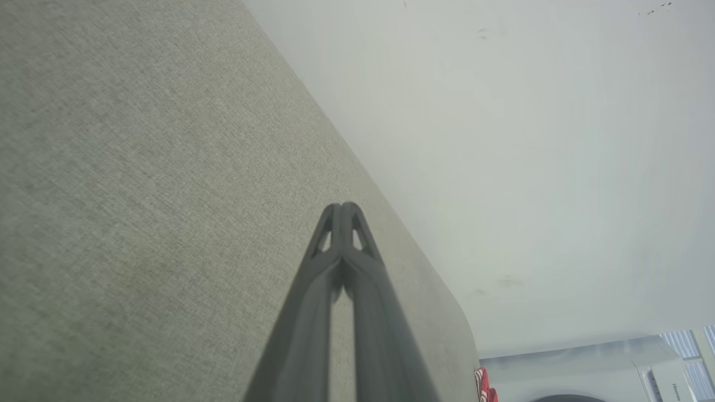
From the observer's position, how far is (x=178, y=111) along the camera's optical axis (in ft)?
0.640

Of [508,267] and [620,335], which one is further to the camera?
[620,335]

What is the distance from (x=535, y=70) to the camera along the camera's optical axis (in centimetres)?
52.3

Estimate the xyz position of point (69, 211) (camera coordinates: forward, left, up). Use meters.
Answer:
(0.129, 0.131, -0.005)

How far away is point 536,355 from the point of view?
3.909 ft

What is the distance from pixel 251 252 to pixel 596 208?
32.57 inches

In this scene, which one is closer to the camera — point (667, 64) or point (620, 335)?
point (667, 64)

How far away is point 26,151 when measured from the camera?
121mm

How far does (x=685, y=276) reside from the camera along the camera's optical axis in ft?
2.749

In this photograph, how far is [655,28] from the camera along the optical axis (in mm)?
461

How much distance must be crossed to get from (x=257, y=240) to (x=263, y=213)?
0.94 inches

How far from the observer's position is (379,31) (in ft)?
1.646

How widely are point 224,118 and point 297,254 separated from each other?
0.124 metres

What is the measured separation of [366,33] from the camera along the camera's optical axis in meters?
0.506

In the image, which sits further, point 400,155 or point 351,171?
point 400,155

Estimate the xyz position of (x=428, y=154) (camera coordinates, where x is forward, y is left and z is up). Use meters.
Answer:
(0.650, -0.157, 0.103)

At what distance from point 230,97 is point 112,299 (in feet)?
0.568

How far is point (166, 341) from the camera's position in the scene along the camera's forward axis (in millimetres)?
148

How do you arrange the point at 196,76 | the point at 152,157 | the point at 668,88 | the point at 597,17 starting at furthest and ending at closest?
the point at 668,88 > the point at 597,17 > the point at 196,76 > the point at 152,157

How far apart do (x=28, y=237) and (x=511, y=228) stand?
85.1 cm

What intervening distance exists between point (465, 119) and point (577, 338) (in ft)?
3.429

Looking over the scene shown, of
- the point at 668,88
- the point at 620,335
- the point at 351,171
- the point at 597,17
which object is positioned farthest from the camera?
the point at 620,335

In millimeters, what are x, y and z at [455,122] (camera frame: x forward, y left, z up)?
(596, -200, 161)
